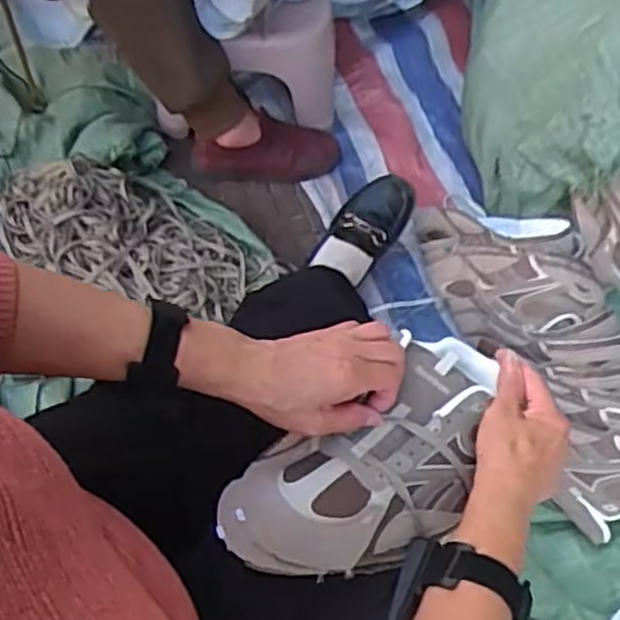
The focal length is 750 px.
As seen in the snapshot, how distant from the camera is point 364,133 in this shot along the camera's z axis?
4.131 feet

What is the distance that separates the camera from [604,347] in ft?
3.087

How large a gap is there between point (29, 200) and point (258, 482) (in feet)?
2.219

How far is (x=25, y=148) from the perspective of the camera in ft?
3.642

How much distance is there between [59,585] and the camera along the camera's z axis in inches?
11.76

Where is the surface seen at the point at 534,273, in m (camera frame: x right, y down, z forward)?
(0.286, -0.046, 0.963)

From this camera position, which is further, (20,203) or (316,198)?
(316,198)

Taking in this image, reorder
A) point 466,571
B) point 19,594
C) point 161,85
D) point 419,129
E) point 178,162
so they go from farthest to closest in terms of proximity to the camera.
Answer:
point 419,129 → point 178,162 → point 161,85 → point 466,571 → point 19,594

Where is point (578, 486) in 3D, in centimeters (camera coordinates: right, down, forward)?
(32.5, 21.4, 91.2)

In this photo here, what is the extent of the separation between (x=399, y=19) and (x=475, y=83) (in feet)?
0.764

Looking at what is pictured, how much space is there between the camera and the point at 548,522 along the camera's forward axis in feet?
3.139

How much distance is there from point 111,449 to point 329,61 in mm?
757

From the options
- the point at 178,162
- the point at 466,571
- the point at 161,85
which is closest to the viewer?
the point at 466,571

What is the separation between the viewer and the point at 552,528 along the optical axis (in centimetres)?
95.3

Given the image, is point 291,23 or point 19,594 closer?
point 19,594

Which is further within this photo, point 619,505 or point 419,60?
point 419,60

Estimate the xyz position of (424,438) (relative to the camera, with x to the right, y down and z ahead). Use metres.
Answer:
(0.086, 0.096, 0.563)

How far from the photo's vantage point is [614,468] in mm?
891

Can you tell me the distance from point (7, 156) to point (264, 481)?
79.5 centimetres

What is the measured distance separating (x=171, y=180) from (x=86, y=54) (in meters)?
0.222

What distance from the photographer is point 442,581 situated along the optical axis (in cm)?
47.4

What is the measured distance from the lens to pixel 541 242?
3.222ft

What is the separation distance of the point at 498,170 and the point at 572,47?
18.8 cm
